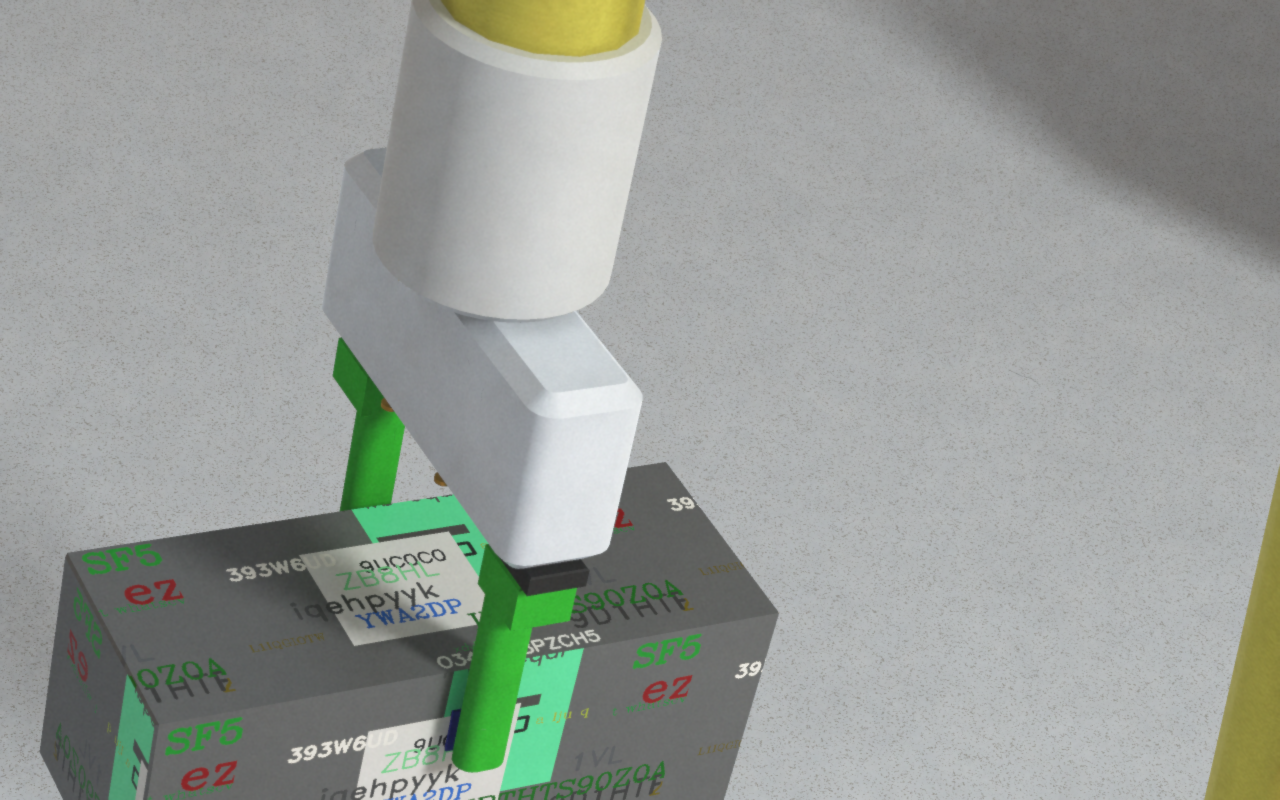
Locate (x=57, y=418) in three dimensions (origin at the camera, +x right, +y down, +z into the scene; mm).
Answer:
(-269, 9, 1522)

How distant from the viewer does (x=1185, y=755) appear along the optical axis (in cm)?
145.7

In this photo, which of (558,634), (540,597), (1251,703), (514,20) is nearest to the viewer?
(514,20)

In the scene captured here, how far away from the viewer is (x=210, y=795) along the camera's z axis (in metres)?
0.856

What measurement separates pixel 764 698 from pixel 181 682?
0.622m

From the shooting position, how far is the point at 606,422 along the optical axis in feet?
2.643

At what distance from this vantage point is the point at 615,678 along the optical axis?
903mm

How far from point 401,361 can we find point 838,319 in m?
0.866

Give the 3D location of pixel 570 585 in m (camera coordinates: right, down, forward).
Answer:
(-0.018, 0.047, 0.834)

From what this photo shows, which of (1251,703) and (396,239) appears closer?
(396,239)

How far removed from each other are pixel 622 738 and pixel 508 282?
16.8 centimetres

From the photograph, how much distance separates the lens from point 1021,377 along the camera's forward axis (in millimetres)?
1692

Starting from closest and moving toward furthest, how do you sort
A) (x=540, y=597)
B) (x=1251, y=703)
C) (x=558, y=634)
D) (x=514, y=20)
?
(x=514, y=20), (x=540, y=597), (x=558, y=634), (x=1251, y=703)

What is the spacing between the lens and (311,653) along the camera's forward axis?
2.838 ft

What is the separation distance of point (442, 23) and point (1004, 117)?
3.837ft

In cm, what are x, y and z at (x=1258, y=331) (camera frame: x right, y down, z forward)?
(33.2, -3.7, 177.1)

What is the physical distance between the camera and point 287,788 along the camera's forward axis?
2.849 feet

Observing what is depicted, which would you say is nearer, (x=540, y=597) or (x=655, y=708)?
(x=540, y=597)

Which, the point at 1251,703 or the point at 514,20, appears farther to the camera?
the point at 1251,703

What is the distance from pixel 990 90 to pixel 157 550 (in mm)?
1137

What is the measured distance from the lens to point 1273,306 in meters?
1.796

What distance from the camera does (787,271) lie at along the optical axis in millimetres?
1740

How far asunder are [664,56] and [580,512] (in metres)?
1.119
